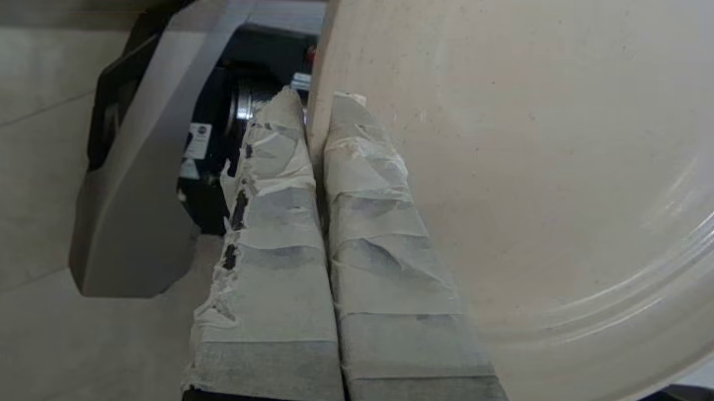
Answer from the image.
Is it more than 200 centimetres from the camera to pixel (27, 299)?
nope
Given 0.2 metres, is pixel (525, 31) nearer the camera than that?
yep
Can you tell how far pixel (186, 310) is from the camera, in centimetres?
Around 143.9 centimetres.
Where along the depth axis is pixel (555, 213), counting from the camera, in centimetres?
It's about 17.3 centimetres away.
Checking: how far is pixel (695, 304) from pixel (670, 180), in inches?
Roughly 1.4 inches in a straight line.
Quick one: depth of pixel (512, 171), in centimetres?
It's about 16.1 centimetres away.
